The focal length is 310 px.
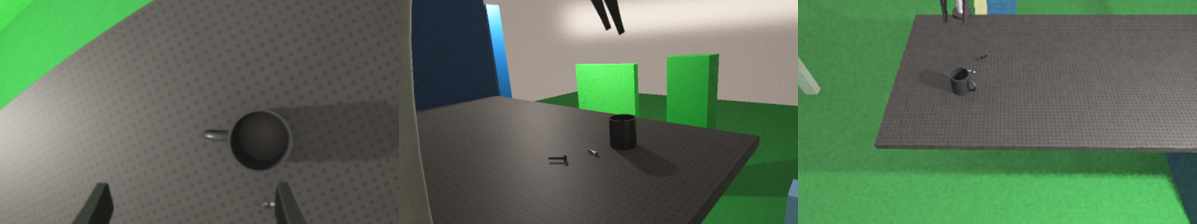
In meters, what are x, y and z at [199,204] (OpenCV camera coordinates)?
(0.000, 0.129, 0.424)

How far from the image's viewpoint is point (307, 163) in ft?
1.268

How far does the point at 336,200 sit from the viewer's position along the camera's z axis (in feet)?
1.232

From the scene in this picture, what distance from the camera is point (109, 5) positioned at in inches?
54.89

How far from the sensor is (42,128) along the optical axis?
0.498 m

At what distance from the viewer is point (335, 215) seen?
0.376 meters

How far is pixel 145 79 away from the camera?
445 millimetres

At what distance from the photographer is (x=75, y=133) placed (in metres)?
0.478

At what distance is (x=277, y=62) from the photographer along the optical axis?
0.397 metres

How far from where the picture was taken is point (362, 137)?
1.204ft
